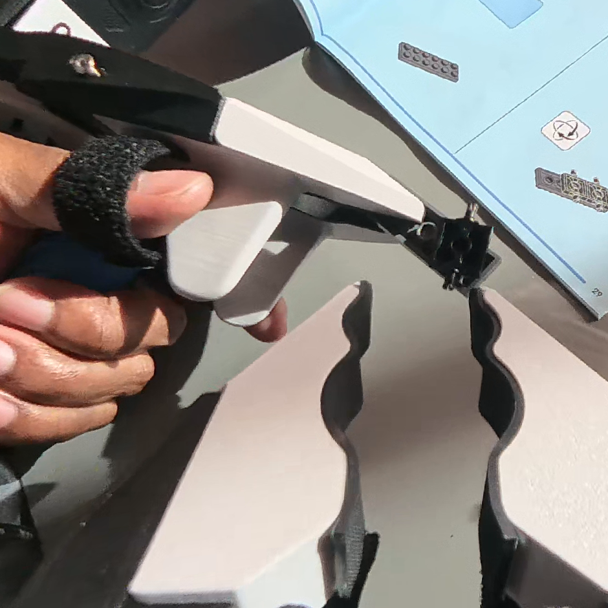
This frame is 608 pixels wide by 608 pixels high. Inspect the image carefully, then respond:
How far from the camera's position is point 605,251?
18.5 cm

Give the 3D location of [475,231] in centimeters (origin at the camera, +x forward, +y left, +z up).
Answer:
(15.1, -5.3, 2.1)

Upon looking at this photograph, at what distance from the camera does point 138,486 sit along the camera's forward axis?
0.082 meters

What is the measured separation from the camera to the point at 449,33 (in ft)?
0.814

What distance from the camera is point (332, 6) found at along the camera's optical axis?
26.4 cm

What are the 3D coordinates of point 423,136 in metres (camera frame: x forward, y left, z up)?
(0.233, -0.057, 0.074)

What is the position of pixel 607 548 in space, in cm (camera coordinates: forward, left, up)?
(5.9, -4.0, -3.3)

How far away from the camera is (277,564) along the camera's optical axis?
66 millimetres

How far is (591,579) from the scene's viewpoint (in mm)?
56

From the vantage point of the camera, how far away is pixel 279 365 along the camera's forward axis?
10.5cm

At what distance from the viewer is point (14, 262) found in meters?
0.189

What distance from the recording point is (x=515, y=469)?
0.239ft
